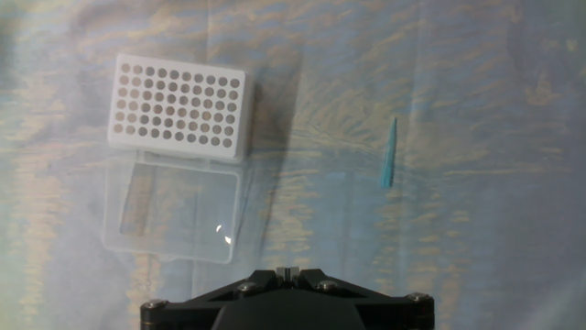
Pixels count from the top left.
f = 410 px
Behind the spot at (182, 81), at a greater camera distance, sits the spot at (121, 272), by 0.06 meters.
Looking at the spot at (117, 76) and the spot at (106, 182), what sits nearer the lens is the spot at (117, 76).
